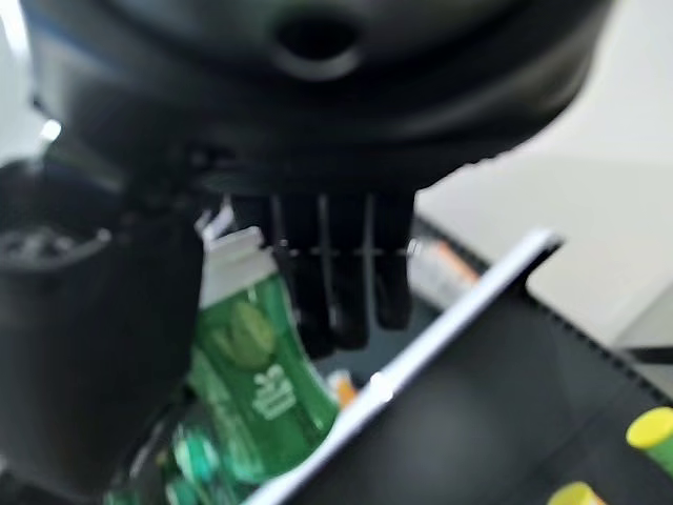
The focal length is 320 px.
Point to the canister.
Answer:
(252,368)

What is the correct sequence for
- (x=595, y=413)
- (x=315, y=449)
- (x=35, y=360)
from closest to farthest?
(x=35, y=360), (x=315, y=449), (x=595, y=413)

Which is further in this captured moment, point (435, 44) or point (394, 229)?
point (394, 229)

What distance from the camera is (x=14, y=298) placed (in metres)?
0.044

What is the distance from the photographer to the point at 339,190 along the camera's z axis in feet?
0.239

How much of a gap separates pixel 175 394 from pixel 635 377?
2.315 feet

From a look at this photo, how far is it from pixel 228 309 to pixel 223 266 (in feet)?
0.037

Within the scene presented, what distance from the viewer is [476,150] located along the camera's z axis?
6.0 cm

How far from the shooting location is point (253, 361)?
8.8 centimetres

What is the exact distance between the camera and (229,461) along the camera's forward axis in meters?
0.090

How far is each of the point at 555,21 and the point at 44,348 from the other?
90 mm

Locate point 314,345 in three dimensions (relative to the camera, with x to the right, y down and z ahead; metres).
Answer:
(-0.008, 0.031, 0.121)

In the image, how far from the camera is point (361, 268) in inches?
4.55

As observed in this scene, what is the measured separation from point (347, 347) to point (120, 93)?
0.334ft

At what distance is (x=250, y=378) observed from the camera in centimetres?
8.9

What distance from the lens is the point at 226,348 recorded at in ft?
0.277

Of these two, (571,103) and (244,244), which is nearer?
(571,103)

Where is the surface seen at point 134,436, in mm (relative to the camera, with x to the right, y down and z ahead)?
(-41, 35, 64)
